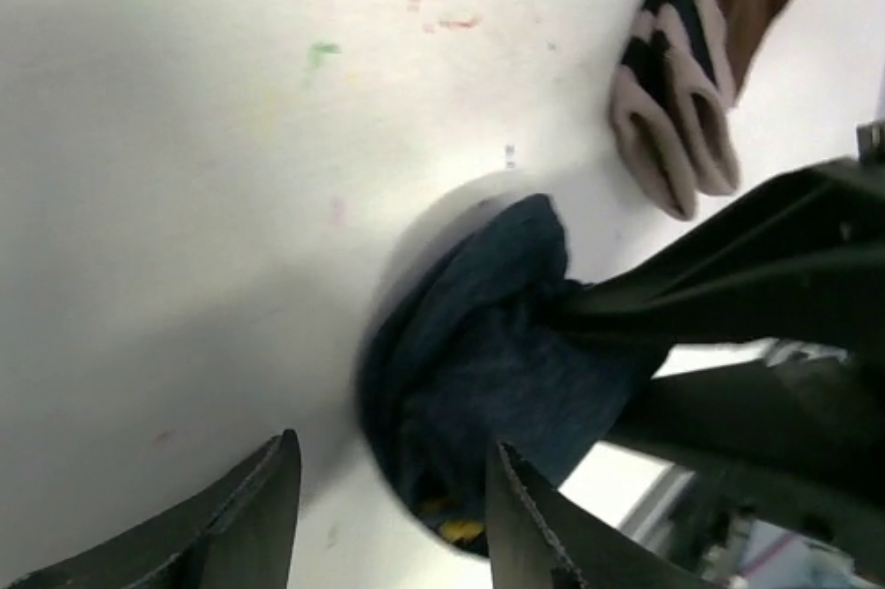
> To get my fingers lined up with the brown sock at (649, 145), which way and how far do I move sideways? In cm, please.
Right: 8.1 cm
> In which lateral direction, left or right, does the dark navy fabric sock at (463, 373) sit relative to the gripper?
Right
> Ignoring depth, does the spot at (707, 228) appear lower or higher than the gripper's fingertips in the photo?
Higher
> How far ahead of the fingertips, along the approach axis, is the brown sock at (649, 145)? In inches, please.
4.9 in
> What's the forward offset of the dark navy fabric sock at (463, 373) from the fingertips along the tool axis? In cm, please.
2.0 cm
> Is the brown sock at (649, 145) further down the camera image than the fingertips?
No
